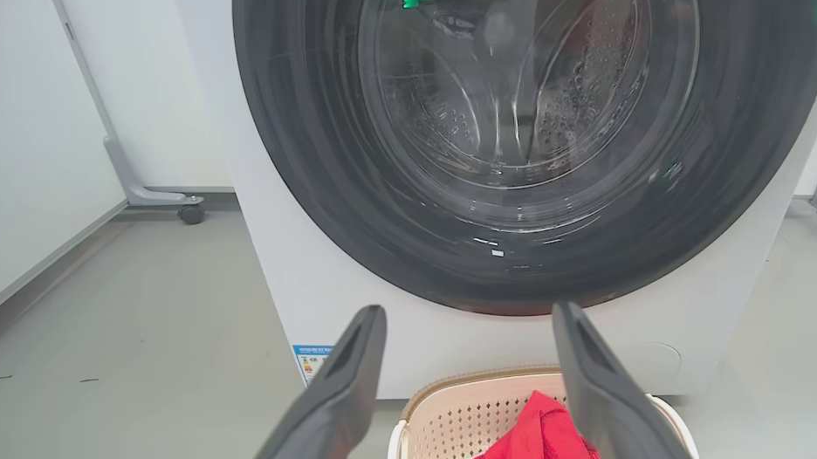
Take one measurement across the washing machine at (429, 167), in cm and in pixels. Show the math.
Actual size ~ 55.6 cm
Edge pixels: (229, 167), (801, 167)
Size in pixels = 801 - 229 = 572 px
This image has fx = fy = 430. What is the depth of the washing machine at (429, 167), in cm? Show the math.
Depth = focal length * actual size / size in pixels = 430 * 55.6 / 572 = 41.8 cm
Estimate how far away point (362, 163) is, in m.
0.410
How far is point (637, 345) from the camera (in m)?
0.537
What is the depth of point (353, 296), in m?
0.499
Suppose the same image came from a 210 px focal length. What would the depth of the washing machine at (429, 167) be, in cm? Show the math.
Depth = focal length * actual size / size in pixels = 210 * 55.6 / 572 = 20.4 cm
